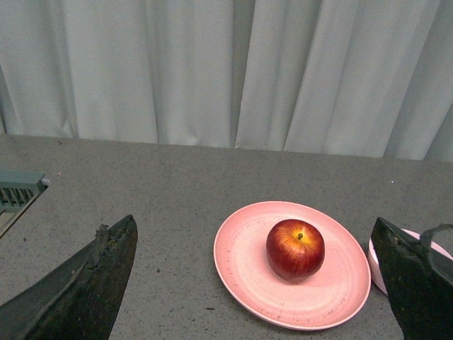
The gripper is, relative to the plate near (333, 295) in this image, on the left.
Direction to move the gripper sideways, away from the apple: left.
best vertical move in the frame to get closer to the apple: down
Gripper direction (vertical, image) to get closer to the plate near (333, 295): down.
